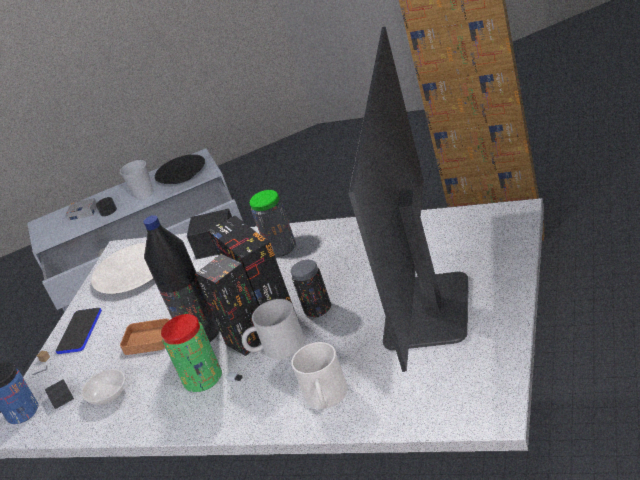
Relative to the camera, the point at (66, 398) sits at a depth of 2.07 m.
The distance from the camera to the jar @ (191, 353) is 1.93 m.
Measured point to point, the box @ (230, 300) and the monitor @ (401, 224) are 0.39 m apart.
